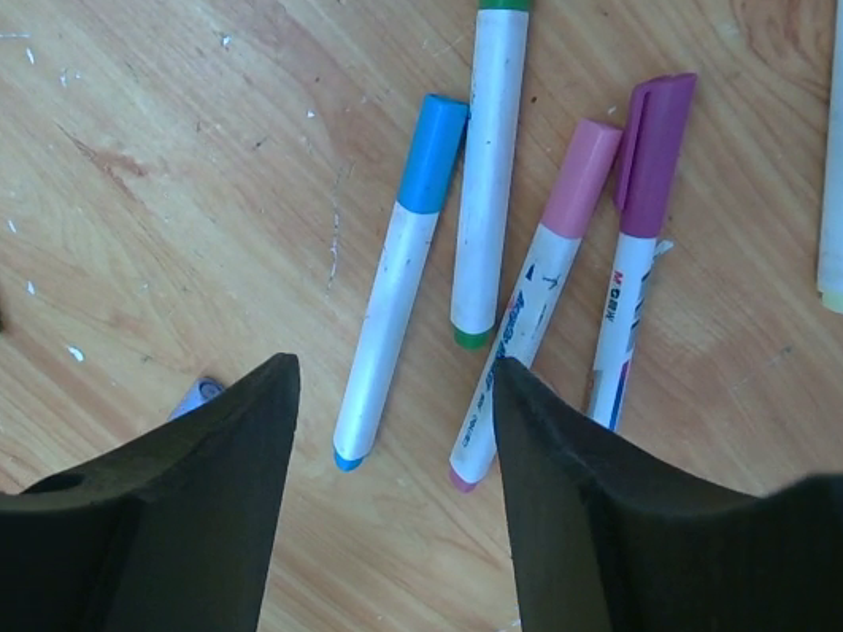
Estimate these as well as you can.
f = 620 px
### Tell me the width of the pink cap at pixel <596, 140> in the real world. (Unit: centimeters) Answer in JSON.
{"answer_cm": 1}

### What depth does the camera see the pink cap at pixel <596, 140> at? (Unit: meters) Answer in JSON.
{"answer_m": 0.16}

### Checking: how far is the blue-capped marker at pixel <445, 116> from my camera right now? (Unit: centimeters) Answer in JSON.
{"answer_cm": 16}

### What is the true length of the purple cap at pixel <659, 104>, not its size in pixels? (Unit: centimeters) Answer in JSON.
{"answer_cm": 4}

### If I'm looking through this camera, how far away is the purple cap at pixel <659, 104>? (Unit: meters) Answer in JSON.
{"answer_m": 0.15}

